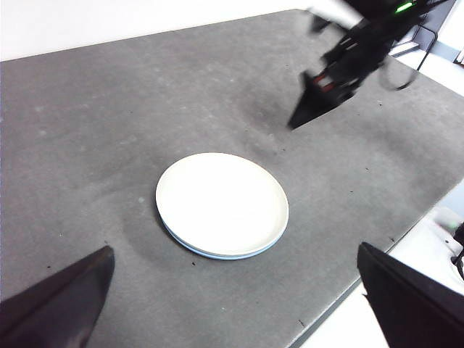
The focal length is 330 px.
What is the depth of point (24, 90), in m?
0.65
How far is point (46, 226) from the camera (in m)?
0.46
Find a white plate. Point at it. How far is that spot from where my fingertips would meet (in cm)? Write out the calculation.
Where the fingertips would meet: pixel (240, 253), depth: about 12.3 cm
White plate: pixel (221, 204), depth: about 51.7 cm
Ahead = object depth - fingertip depth = 51.7 - 12.3 = 39.4 cm
Right of the fingertips: about -2.6 cm
Down from the fingertips: about 1.8 cm
Total distance = sqrt(ahead^2 + right^2 + down^2) = sqrt(39.4^2 + (-2.6)^2 + 1.8^2) = 39.5 cm
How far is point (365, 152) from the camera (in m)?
0.68
